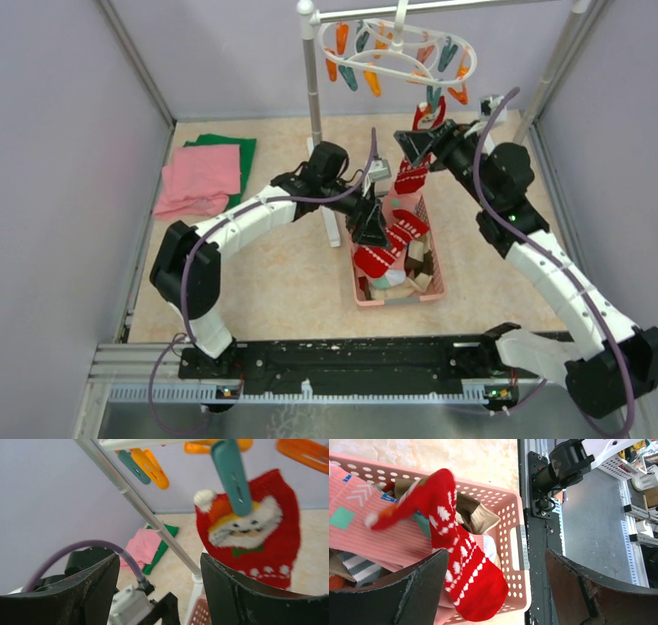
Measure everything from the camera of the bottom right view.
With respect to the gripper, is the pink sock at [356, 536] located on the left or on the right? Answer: Left, that's it.
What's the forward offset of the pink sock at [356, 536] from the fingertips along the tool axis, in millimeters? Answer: It's 24 millimeters.
